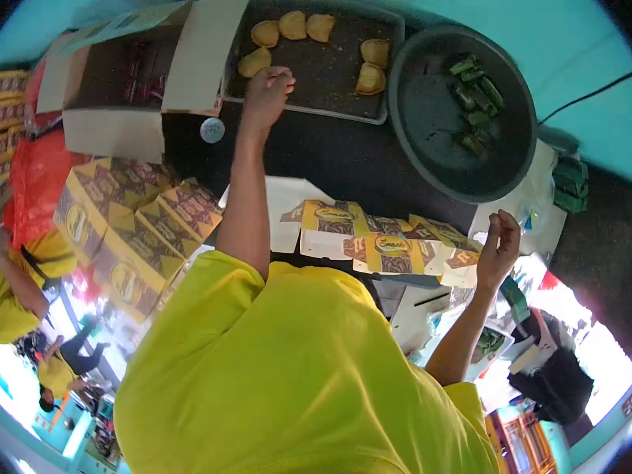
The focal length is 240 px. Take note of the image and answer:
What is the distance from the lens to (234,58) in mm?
414

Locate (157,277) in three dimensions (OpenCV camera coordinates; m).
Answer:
(-0.215, 0.056, 0.277)

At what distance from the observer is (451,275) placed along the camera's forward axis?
58.5cm

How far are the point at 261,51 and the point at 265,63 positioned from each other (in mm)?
34

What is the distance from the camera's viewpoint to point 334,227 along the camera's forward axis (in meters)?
0.410

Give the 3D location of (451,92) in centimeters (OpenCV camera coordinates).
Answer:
(33.0, -35.0, 44.3)

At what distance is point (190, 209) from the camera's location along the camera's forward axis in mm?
430

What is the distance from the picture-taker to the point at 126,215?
0.958 ft

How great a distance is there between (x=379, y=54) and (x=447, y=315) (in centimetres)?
76.7

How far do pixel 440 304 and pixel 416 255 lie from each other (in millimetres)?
422

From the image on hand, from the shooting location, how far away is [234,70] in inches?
16.69

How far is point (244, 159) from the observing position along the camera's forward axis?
306 millimetres

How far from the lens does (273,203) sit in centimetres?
71.0

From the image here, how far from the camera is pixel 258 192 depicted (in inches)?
12.96

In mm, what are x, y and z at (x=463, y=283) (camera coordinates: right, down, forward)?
(437, 136, 616)

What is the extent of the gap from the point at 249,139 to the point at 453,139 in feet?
1.582
